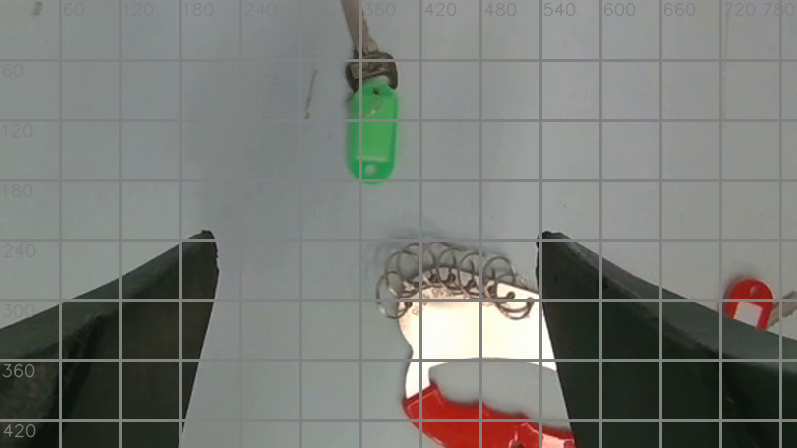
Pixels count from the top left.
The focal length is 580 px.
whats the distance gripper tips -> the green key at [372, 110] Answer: The fingertips are 139 millimetres from the green key at [372, 110].
